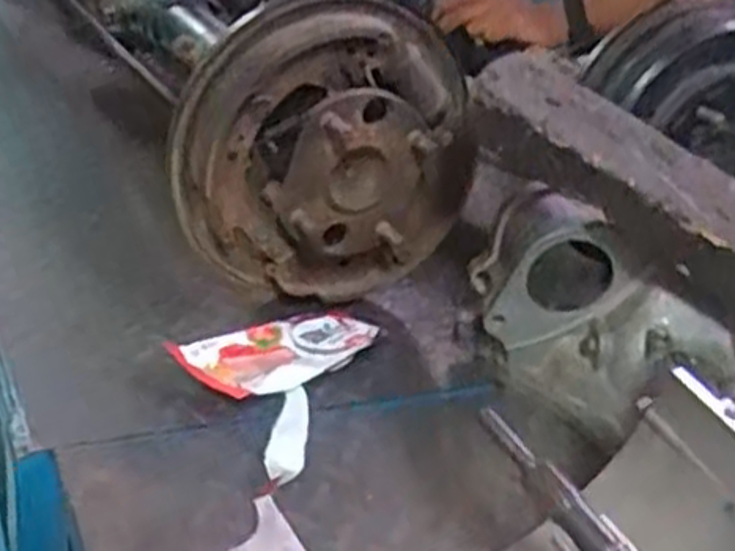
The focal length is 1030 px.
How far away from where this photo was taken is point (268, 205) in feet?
2.812

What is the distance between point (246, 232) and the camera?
0.863m

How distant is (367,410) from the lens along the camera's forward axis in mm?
785

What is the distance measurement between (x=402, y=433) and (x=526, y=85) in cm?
26.8

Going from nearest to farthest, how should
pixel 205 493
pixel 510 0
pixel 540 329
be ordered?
pixel 205 493, pixel 540 329, pixel 510 0

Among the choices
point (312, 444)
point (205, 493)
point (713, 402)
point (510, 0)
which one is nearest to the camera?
point (713, 402)

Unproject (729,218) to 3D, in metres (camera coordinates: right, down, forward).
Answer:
(0.245, -0.039, 0.705)

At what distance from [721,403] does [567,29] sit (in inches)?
29.30

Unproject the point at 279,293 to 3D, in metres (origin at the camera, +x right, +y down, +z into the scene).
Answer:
(-0.078, 0.016, 0.914)

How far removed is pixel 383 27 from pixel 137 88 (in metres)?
0.692

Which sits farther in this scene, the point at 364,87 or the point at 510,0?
the point at 510,0

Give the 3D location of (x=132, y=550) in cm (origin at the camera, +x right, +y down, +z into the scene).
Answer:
(-13.7, 16.0, 59.7)

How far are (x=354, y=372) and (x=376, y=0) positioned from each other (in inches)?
11.65

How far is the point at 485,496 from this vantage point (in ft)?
2.251

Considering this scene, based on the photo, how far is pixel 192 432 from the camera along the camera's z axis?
2.342 feet

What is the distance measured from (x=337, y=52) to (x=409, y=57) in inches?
2.47

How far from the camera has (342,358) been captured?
0.821 metres

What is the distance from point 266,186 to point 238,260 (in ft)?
0.245

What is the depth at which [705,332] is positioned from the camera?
755 millimetres

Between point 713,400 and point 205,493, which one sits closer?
point 713,400

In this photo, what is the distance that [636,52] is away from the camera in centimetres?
92.4

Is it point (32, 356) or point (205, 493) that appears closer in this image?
point (205, 493)

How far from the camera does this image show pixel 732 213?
712 mm
